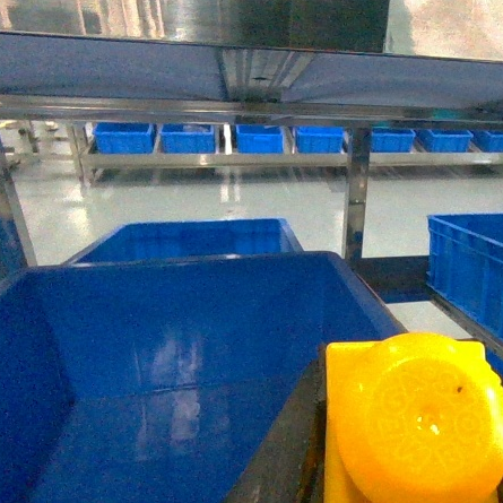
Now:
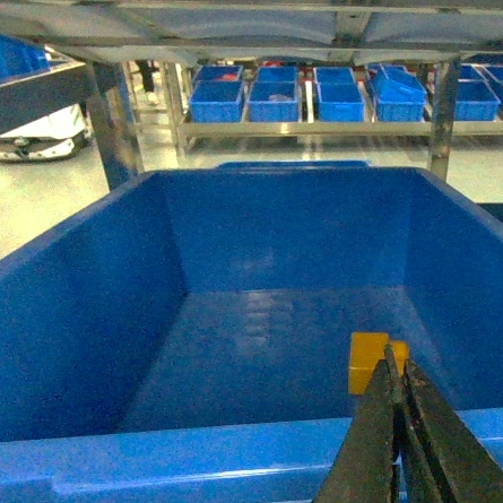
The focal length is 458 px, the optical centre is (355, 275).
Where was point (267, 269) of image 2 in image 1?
[169, 366]
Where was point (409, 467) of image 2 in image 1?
on the gripper
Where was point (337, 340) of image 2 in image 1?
[248, 453]
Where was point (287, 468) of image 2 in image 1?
out of view
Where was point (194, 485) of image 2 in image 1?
out of view
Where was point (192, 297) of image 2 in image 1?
[81, 405]
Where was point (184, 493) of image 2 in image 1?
out of view
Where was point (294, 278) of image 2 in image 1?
[201, 373]
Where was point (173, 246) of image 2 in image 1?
[54, 352]
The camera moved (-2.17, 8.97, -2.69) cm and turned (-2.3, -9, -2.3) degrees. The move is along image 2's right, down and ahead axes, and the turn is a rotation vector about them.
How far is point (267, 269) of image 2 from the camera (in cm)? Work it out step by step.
Same point in image 1: (169, 366)
Lens distortion: small
Without the rotation = (169, 366) rotated by (2.3, 9, 2.3) degrees = (246, 337)
Disparity in y = 337 − 269 = 68 px
Pixels from centre = 337 − 275 = 62 px
Depth = (focal length × move down − pixels from centre × move ahead) / disparity = (458 × 8.97 − 62 × (-2.69)) / 68 = (4108.26 − (-166.78)) / 68 = 4275.04 / 68 = 62.9 cm
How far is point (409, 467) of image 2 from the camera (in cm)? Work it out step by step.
Same point in image 1: it moves with the camera, so can't triangulate
Depth ≈ 8.8 cm
